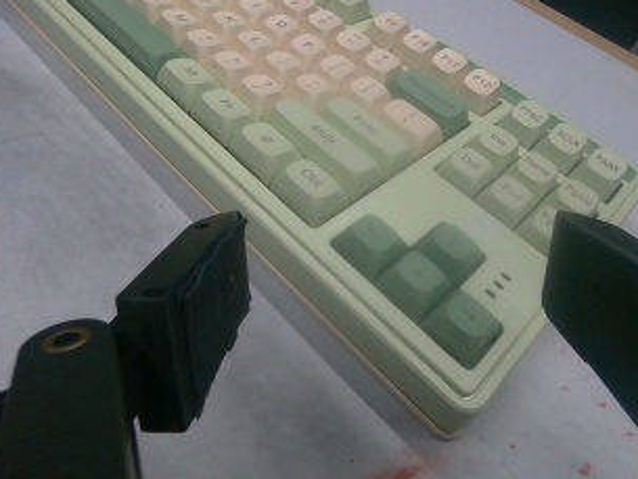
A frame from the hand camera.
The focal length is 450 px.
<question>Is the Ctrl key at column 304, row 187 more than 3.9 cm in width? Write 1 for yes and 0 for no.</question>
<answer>0</answer>
